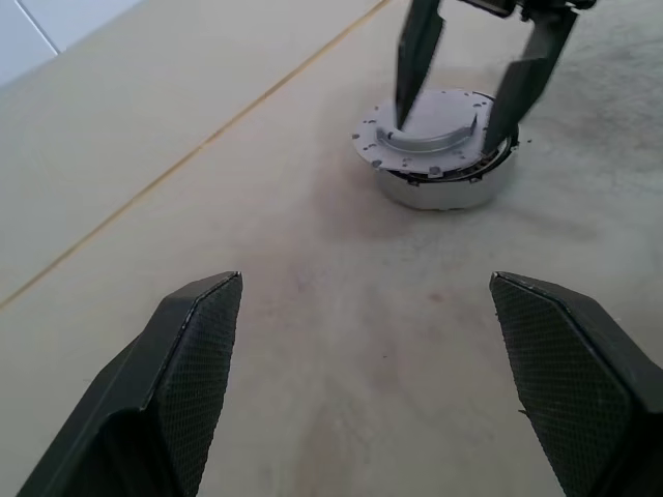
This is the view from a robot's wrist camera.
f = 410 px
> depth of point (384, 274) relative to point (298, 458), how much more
4.8cm.
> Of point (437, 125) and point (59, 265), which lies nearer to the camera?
Point (437, 125).
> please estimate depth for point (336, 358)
21.2cm.
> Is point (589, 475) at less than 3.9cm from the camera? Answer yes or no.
No.
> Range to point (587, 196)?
23.4cm.
